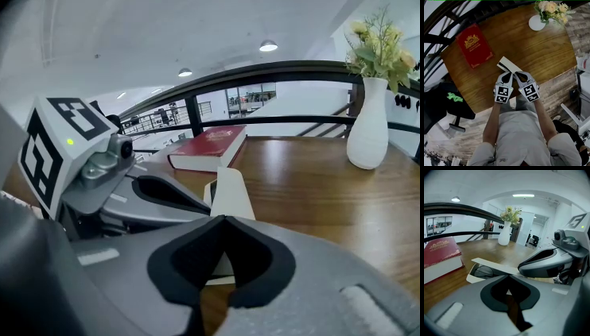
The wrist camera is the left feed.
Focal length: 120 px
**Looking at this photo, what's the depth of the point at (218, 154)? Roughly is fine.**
26 centimeters.

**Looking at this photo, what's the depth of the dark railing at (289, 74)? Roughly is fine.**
31 centimeters.

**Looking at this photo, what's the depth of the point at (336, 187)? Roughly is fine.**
15 centimeters.

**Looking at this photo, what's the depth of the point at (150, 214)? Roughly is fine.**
9 centimeters.

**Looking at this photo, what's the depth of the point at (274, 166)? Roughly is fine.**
26 centimeters.

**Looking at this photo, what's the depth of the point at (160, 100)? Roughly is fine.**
67 centimeters.

